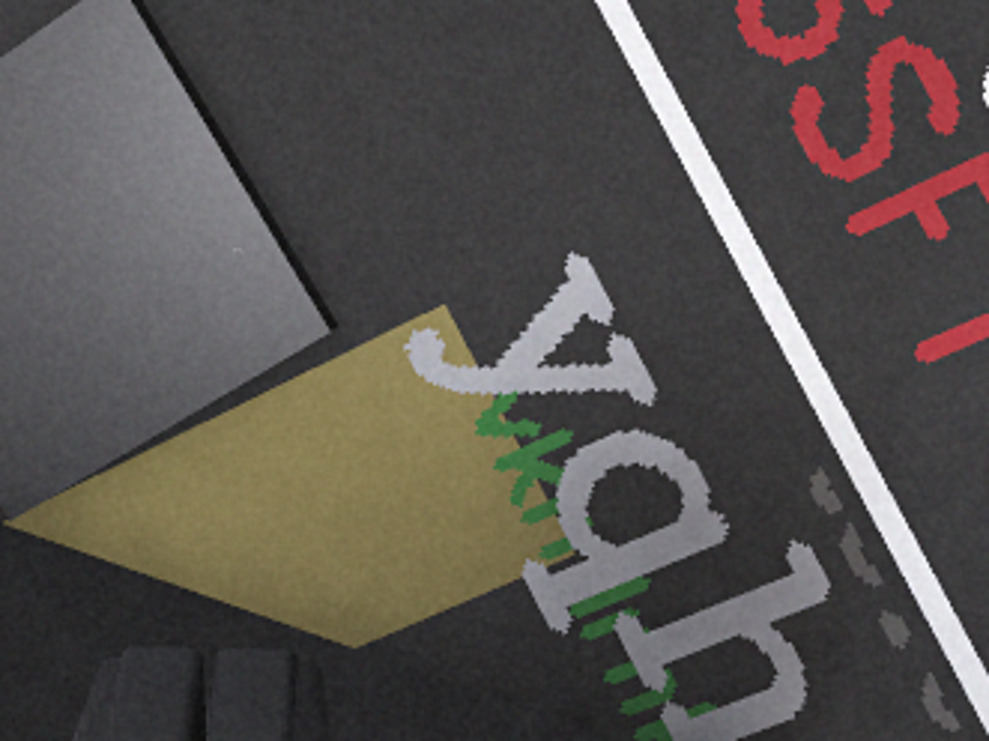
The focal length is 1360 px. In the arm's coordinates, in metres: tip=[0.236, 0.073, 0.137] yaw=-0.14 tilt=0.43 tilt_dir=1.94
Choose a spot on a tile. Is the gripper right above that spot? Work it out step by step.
Tile: pixel (76, 252)
Spot straight below the gripper: (444, 373)
Offset right in the image ≈ -0.057 m
Offset up in the image ≈ 0.016 m
Image right, in the arm's axes = (cos(yaw), sin(yaw)) = (cos(-0.14), sin(-0.14)) = (0.990, -0.140)
Image up, in the arm's axes = (-sin(yaw), cos(yaw)) = (0.140, 0.990)
Move = offset right × image right + offset up × image up = -0.057 × (0.990, -0.140) + 0.016 × (0.140, 0.990) = (-0.054, 0.024) m
Target = tip + move = (0.236, 0.073) + (-0.054, 0.024) = (0.182, 0.097) m
Distance to move = √((-0.054)² + 0.024²) = 0.059 m
Lined up (within 0.02 m)? 0.059 ≥ 0.02, so no
